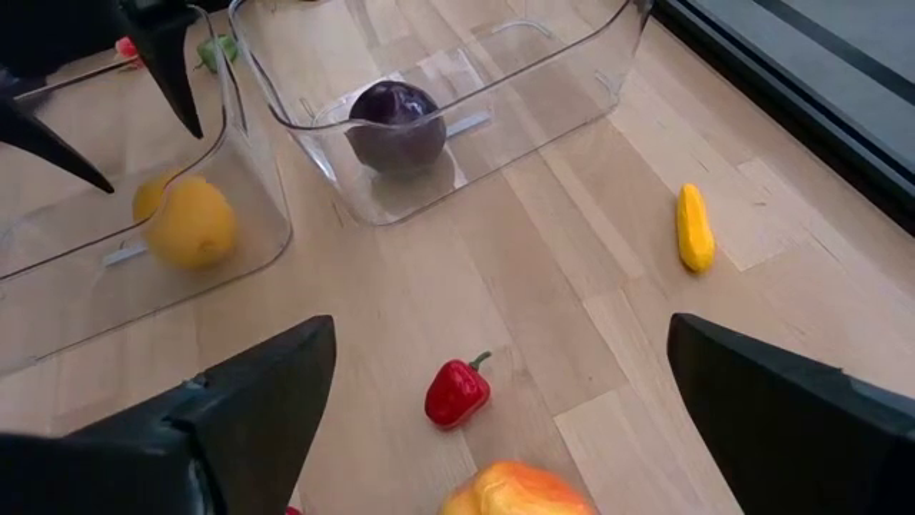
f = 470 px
Estimate the gripper-frame move that brings the fingertips to the small red pepper at <458, 392>. Answer in a sentence.
I can touch the small red pepper at <458, 392> with my fingertips by moving 9 mm left, 95 mm down and 108 mm forward.
Compute the up-down displacement of the orange pepper at <516, 491> from the gripper's pointing axis in the end effector's frame. Answer in a sentence.
According to the wrist camera, the orange pepper at <516, 491> sits relative to the claw's center line at 94 mm down.
What's the left-right separation from the fingertips to the orange pepper at <516, 491>? Answer in a sentence.
Taken left-right from the claw, the orange pepper at <516, 491> is located 14 mm right.
